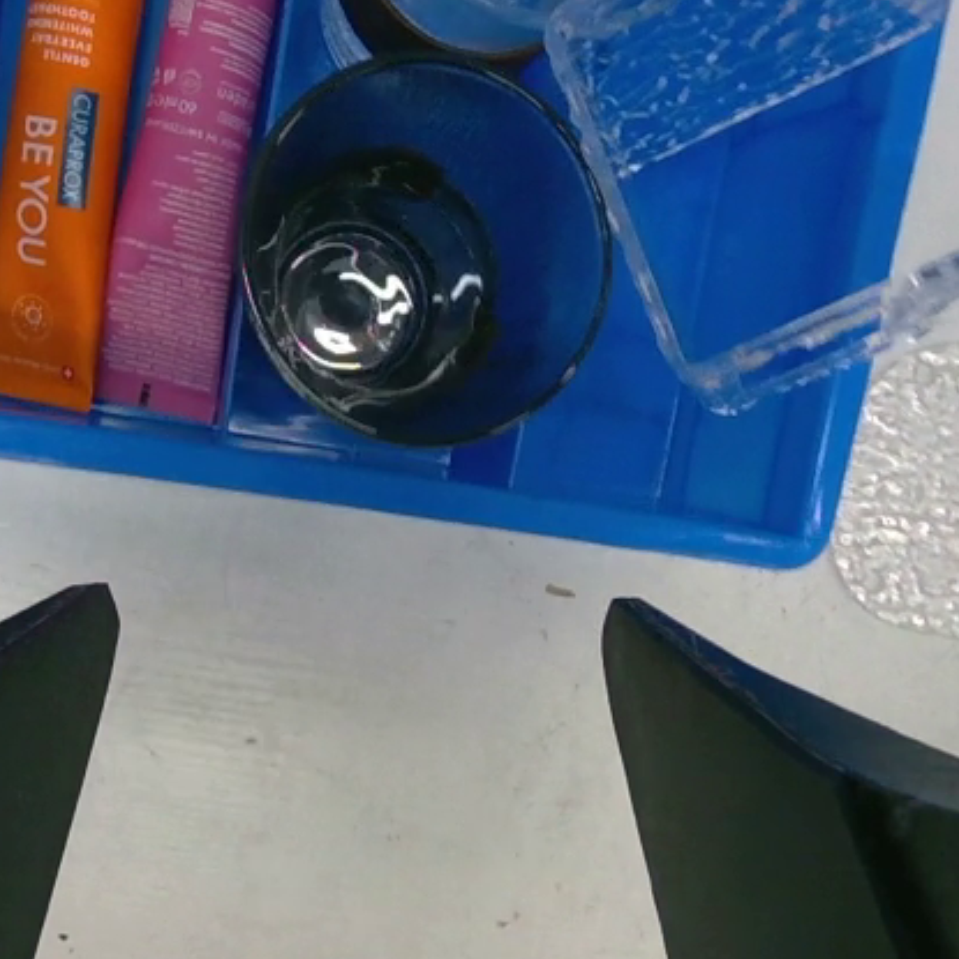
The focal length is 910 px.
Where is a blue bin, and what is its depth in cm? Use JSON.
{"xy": [625, 463], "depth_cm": 32.9}
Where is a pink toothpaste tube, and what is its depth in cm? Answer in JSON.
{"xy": [183, 188], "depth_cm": 25.8}
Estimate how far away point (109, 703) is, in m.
0.307
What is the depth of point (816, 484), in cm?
25.4
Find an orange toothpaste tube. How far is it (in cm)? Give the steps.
Pixel: (33, 331)
Opposite edges: (2, 163), (117, 178)
Span in pixels = sqrt((117 - 2)^2 + (178 - 163)^2) = 116 px
Actual span ≈ 3.1 cm
Distance from the camera = focal length * actual span / span in pixels = 910 * 3.1 / 116 = 24.3 cm
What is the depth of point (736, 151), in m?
0.312
